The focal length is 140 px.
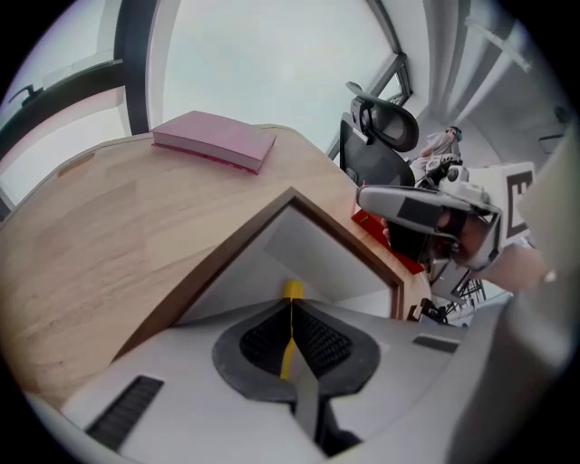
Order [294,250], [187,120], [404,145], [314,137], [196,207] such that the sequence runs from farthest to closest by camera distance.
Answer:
[314,137]
[404,145]
[187,120]
[196,207]
[294,250]

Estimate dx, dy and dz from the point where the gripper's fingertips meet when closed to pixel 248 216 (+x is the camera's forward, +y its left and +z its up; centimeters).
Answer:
(7.5, 6.3, 7.5)

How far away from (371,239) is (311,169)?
0.219m

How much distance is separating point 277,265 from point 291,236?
0.194 ft

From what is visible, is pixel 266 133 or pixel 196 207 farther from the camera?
pixel 266 133

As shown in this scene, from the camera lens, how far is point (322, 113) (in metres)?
0.916

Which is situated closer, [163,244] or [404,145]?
[163,244]

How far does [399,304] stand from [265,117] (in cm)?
103.3

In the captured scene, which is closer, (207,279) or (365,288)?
(207,279)

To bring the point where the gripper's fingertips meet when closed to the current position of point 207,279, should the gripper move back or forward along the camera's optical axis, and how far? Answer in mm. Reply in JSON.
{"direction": "back", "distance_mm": 61}

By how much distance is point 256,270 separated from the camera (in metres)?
0.151

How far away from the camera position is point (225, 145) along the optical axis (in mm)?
201

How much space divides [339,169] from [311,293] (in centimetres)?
40.0

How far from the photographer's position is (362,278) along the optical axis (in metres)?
0.106

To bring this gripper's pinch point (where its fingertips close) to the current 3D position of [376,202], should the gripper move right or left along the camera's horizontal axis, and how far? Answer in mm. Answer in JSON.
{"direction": "right", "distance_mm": 73}

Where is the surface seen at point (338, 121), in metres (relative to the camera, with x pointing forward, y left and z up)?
(1.100, -0.493, 1.093)

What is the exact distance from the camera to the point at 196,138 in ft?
0.612

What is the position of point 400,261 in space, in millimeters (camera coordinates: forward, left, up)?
(277, -272, -73)

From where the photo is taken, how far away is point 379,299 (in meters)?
0.099

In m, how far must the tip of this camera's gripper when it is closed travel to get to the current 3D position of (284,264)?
0.059

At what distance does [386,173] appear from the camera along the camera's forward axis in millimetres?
418

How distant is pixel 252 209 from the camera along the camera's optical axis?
0.193 m

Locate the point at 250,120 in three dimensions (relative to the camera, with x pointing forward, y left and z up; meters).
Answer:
(0.682, 0.232, 0.675)

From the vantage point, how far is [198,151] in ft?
0.659

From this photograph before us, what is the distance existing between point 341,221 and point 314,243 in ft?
0.569

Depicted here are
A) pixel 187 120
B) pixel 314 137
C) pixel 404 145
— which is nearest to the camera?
pixel 187 120

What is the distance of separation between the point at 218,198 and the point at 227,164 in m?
0.085
